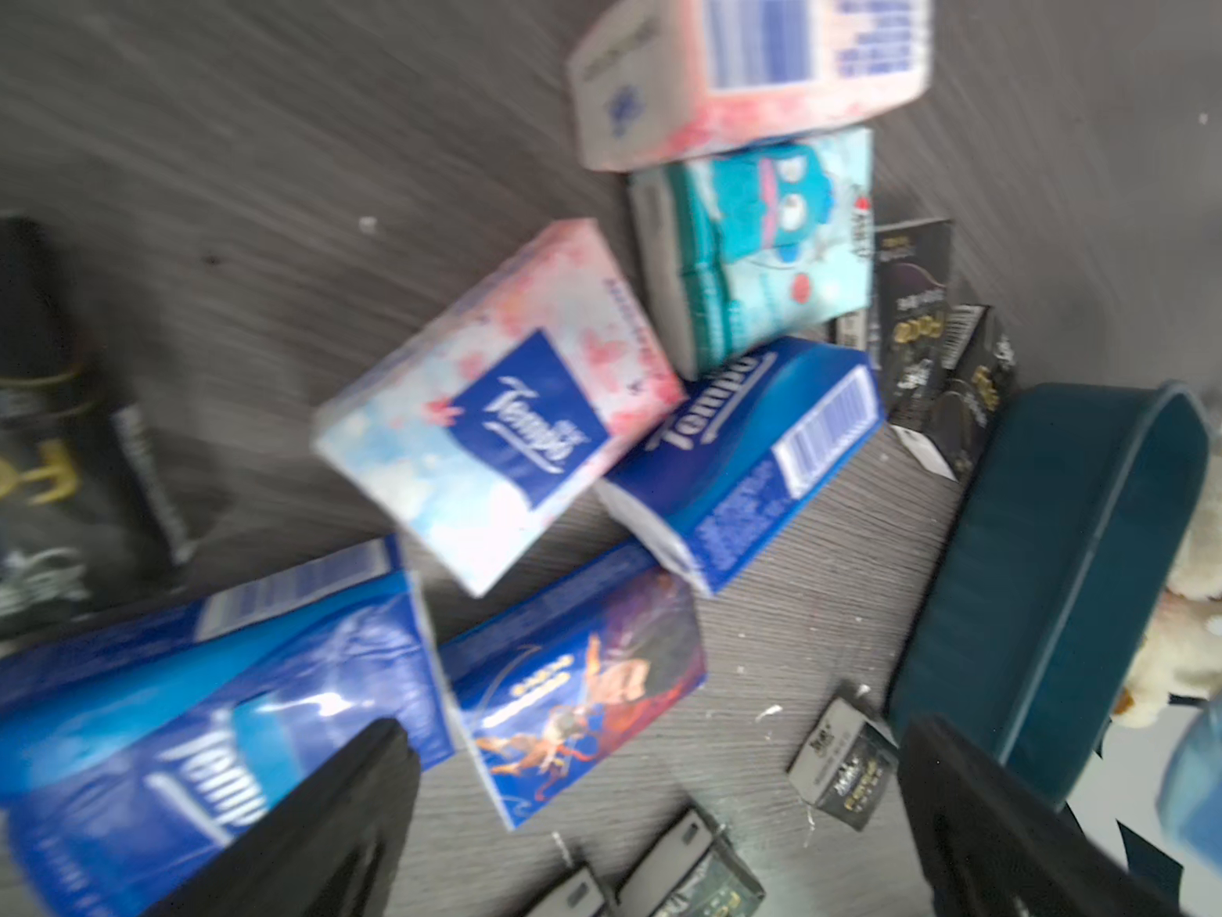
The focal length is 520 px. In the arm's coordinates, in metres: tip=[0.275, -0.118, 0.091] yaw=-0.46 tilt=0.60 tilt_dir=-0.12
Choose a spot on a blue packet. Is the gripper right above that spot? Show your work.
Blue packet: at (740, 458)
Where the gripper would land: (503, 566)
Error right in the picture ≈ 0.048 m
Error up in the picture ≈ 0.036 m
Picture right, in the arm's axes = (cos(yaw), sin(yaw)) = (cos(-0.46), sin(-0.46)) = (0.896, -0.444)
Picture up, in the arm's axes = (-sin(yaw), cos(yaw)) = (0.444, 0.896)
Move = error right × picture right + error up × picture up = 0.048 × (0.896, -0.444) + 0.036 × (0.444, 0.896) = (0.059, 0.011) m
Goal = tip + move = (0.275, -0.118) + (0.059, 0.011) = (0.334, -0.107) m
Length of the move = √(0.059² + 0.011²) = 0.060 m
Lined up (within 0.02 m)? 0.060 ≥ 0.02, so no
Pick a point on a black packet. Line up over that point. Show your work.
Black packet: at (31, 519)
Where the gripper would land: (503, 566)
Error right in the picture ≈ -0.083 m
Error up in the picture ≈ 0.041 m
Picture right, in the arm's axes = (cos(yaw), sin(yaw)) = (cos(-0.46), sin(-0.46)) = (0.896, -0.444)
Picture up, in the arm's axes = (-sin(yaw), cos(yaw)) = (0.444, 0.896)
Move = error right × picture right + error up × picture up = -0.083 × (0.896, -0.444) + 0.041 × (0.444, 0.896) = (-0.056, 0.074) m
Goal = tip + move = (0.275, -0.118) + (-0.056, 0.074) = (0.219, -0.044) m
Length of the move = √((-0.056)² + 0.074²) = 0.093 m
Lined up already (within 0.02 m)? 0.093 ≥ 0.02, so no
